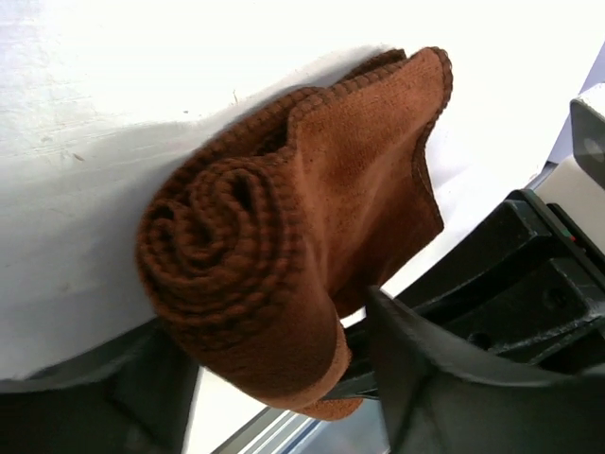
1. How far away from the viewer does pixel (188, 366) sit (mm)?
Close to 118 mm.
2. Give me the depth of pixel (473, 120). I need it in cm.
It's roughly 27.8 cm from the lens.
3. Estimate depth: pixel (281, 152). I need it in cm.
That's 11.8 cm.
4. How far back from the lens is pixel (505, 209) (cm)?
Depth: 15.1 cm.
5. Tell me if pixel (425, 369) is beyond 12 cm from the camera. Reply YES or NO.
NO.
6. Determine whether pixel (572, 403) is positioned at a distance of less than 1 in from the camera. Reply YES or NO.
NO.
